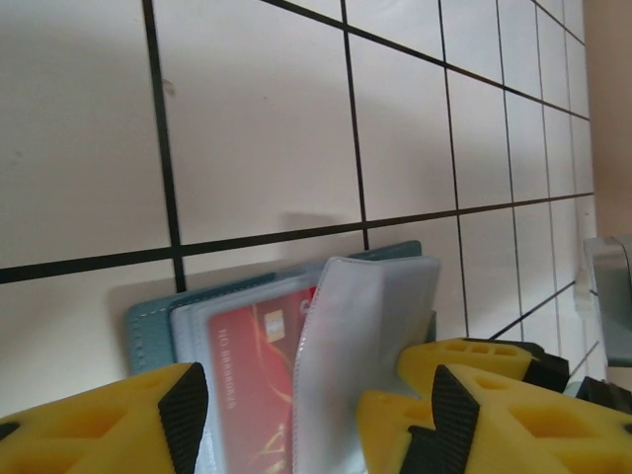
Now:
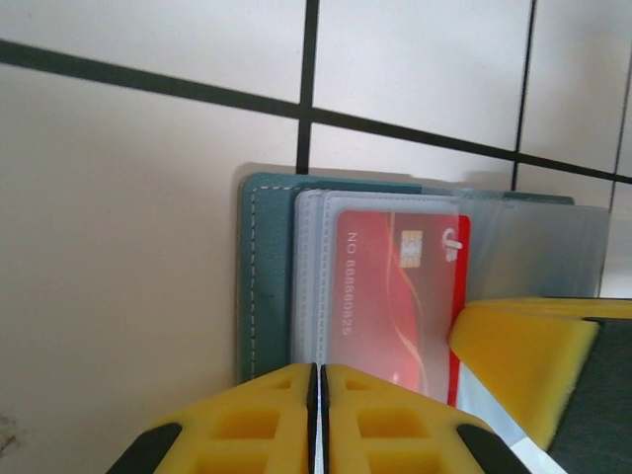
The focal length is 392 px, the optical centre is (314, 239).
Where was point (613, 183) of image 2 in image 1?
[457, 217]
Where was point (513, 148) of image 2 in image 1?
[360, 220]
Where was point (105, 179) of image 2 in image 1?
[22, 345]
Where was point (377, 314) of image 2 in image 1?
[256, 383]
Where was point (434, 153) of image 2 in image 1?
[289, 245]
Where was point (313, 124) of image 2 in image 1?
[184, 257]
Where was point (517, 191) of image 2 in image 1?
[369, 249]
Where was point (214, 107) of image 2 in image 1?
[100, 269]
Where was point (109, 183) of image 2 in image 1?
[25, 347]
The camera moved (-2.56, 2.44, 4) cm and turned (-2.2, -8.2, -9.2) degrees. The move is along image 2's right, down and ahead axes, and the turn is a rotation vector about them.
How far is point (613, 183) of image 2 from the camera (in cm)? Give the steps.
In image 1: (457, 217)
Lens distortion: small
Without the rotation = (457, 217) rotated by (2.2, 8.2, 9.2) degrees = (528, 229)
Shift in x = 528 - 613 = -85 px
Pixels from centre = 528 - 314 = 214 px
Depth = (focal length · move right - pixels from centre · move ahead) / shift = (392 · (-2.56) - 214 · 4) / (-85) = (-1003.52 - 856) / (-85) = -1859.52 / (-85) = 21.9 cm
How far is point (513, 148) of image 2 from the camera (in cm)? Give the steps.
In image 1: (360, 220)
Lens distortion: small
Without the rotation = (360, 220) rotated by (2.2, 8.2, 9.2) degrees = (422, 217)
Shift in x = 422 - 513 = -91 px
Pixels from centre = 422 - 314 = 108 px
Depth = (focal length · move right - pixels from centre · move ahead) / shift = (392 · (-2.56) - 108 · 4) / (-91) = (-1003.52 - 432) / (-91) = -1435.52 / (-91) = 15.8 cm
